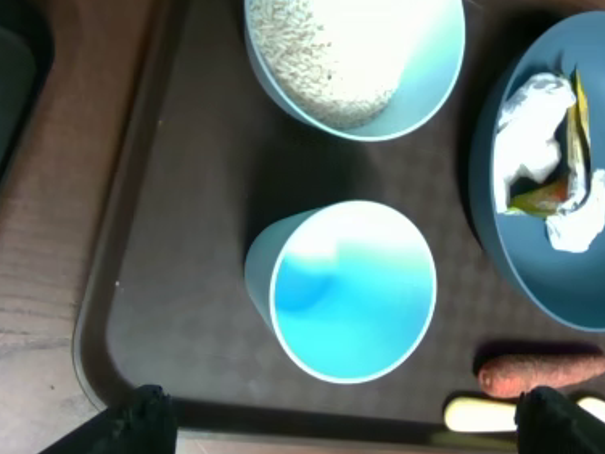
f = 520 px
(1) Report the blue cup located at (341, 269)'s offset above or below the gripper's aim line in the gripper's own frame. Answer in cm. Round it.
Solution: 8 cm down
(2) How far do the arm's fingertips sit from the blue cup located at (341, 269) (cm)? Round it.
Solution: Roughly 20 cm
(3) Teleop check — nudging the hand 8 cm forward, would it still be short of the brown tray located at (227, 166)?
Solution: Yes
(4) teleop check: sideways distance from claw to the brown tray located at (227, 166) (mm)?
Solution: 61 mm left
